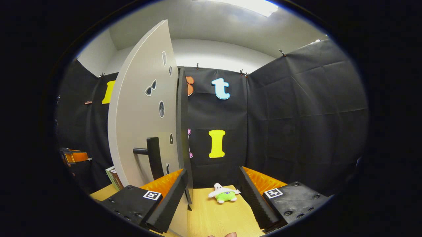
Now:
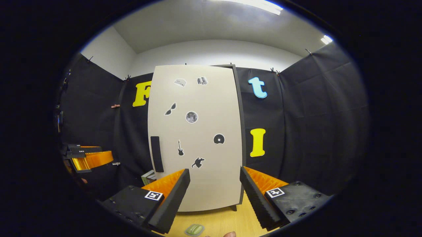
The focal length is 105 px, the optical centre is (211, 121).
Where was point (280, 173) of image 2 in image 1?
hidden
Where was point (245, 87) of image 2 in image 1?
[207, 88]
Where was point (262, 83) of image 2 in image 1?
[226, 85]
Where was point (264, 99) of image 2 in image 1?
[227, 100]
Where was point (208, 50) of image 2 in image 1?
[180, 50]
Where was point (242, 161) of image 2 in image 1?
[178, 160]
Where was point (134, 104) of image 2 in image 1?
[103, 102]
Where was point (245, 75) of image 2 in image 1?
[210, 76]
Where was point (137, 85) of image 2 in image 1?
[108, 83]
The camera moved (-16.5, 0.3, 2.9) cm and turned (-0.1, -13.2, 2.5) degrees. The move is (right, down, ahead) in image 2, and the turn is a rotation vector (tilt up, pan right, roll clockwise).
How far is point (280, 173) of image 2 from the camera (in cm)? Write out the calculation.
In image 1: hidden, so can't triangulate
Depth by eye ≈ 93.3 cm
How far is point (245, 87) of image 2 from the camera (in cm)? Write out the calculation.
In image 1: (207, 88)
Lens distortion: too large to triangulate
Depth by eye ≈ 98.5 cm
